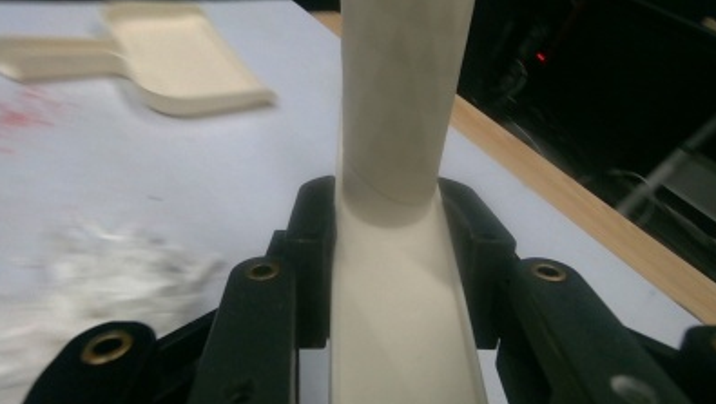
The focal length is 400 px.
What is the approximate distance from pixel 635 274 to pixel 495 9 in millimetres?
1433

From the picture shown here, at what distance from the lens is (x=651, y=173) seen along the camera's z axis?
138.6 centimetres

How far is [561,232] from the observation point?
0.31 metres

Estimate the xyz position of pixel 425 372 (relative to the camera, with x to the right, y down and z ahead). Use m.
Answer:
(0.012, 0.030, 0.070)

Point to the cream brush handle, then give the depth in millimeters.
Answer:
(394,207), 92 millimeters

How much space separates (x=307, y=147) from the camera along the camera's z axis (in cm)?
31.1

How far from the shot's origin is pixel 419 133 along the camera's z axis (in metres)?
0.08

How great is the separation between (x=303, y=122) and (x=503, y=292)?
0.917 ft

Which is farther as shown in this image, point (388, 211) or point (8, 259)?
point (8, 259)

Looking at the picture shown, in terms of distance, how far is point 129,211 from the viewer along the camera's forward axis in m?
0.23

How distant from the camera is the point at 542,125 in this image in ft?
5.71

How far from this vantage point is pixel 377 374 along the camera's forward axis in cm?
6.9

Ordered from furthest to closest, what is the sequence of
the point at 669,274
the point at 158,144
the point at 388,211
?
the point at 669,274
the point at 158,144
the point at 388,211

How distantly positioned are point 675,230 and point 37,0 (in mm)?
1817

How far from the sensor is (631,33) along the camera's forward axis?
1378mm

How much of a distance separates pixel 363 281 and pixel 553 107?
1854 mm

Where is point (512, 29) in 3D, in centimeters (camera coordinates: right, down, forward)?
(60.8, -68.2, 155.7)

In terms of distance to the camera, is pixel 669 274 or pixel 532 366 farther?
pixel 669 274
